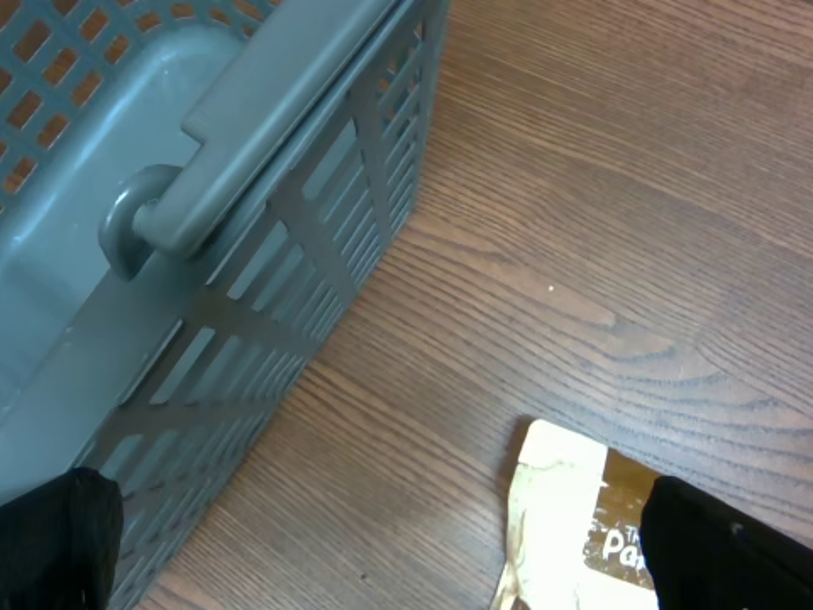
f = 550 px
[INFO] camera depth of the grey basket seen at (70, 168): 38.8 centimeters
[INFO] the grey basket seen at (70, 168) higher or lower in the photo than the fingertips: higher
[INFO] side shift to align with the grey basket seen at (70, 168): 21.6 centimeters to the left
